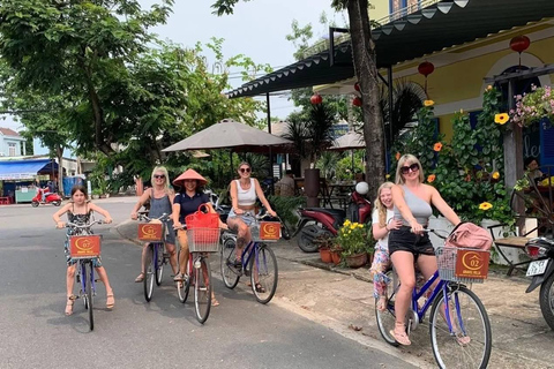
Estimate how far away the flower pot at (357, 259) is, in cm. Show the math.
Edges: (345, 262), (367, 258)
Actual size ≈ 35.4 cm
Size in the image = √((367 - 345)² + (262 - 258)²) = 22 px
Focal length ≈ 500 px
Depth = focal length × actual size / size in the image = 500 × 35.4 / 22 = 804.5 cm
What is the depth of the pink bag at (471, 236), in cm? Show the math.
Edges: (447, 238), (492, 242)
Actual size ≈ 34.5 cm
Size in the image = √((492 - 447)² + (242 - 238)²) = 45 px
Depth = focal length × actual size / size in the image = 500 × 34.5 / 45 = 383.3 cm
